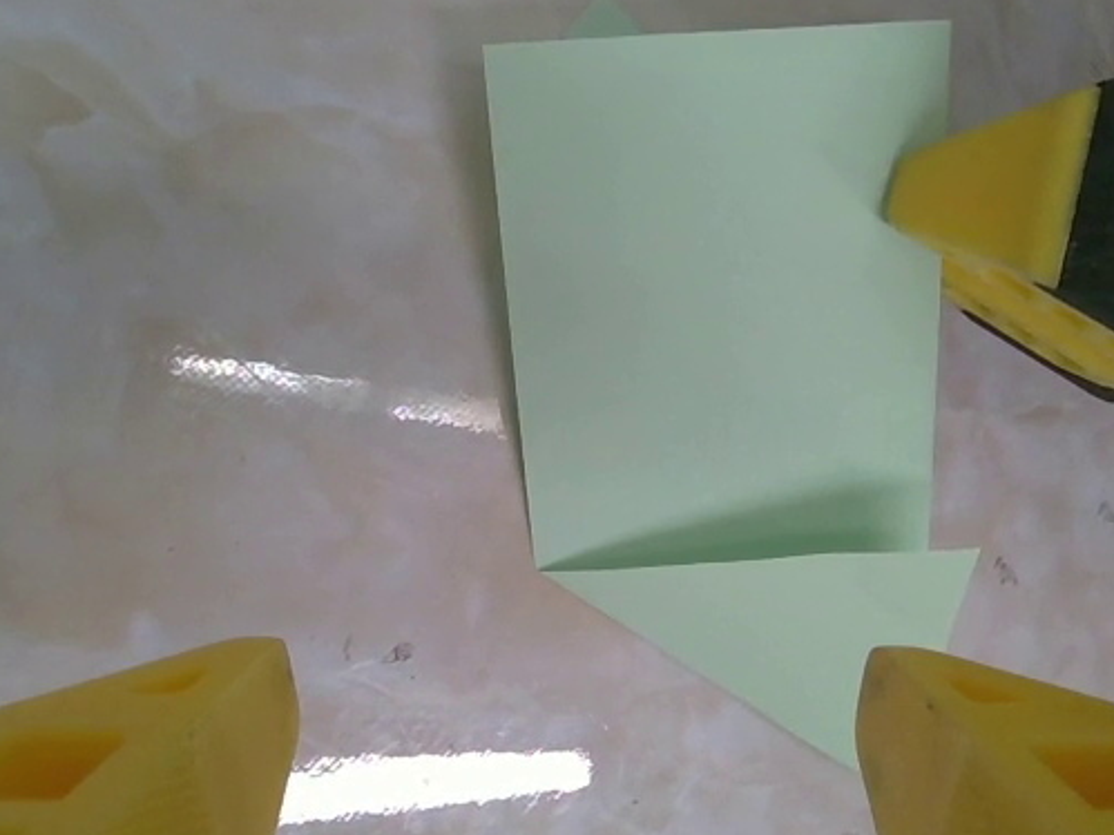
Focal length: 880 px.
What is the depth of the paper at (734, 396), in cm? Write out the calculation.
Physical size ≈ 14.7 cm
Edge pixels: (716, 35), (750, 702)
Size in pixels = √((750 − 716)² + (702 − 35)²) = 668 px
Distance from the camera = focal length × physical size / size in pixels = 880 × 14.7 / 668 = 19.4 cm
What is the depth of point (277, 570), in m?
0.152
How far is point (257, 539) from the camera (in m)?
0.151
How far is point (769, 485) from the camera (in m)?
0.191
